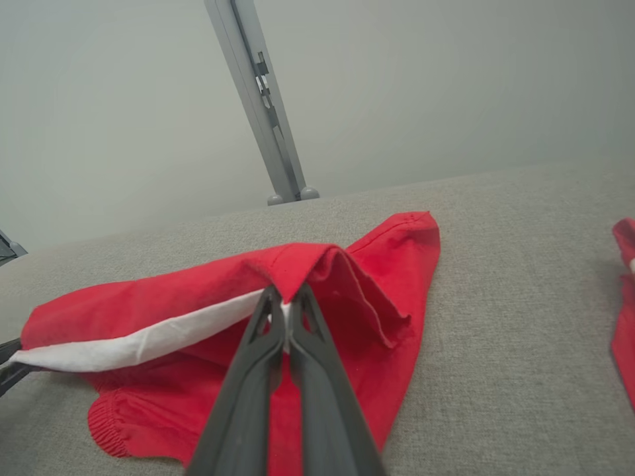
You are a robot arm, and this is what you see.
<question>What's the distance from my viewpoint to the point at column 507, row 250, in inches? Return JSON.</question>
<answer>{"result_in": 9.6}</answer>
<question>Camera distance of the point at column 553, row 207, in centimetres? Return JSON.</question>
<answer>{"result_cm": 27.5}</answer>
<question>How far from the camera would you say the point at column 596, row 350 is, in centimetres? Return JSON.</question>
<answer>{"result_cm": 17.3}</answer>
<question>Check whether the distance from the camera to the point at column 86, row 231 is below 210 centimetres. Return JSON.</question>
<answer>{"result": true}</answer>
